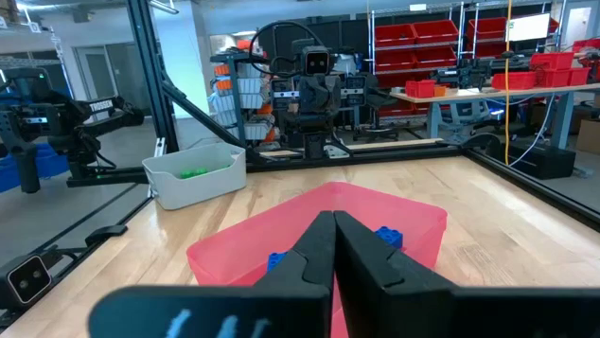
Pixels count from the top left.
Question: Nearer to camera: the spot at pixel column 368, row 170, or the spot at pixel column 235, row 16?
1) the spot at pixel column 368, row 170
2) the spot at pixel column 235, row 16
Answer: 1

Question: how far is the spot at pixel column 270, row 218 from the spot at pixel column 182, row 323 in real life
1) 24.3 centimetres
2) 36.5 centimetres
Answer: 2

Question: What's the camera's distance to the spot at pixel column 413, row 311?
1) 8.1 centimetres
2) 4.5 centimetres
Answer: 2

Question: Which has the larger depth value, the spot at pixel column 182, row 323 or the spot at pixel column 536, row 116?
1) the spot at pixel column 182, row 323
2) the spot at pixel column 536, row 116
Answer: 2

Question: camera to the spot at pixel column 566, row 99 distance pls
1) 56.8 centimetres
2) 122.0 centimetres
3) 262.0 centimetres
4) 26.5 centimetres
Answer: 3

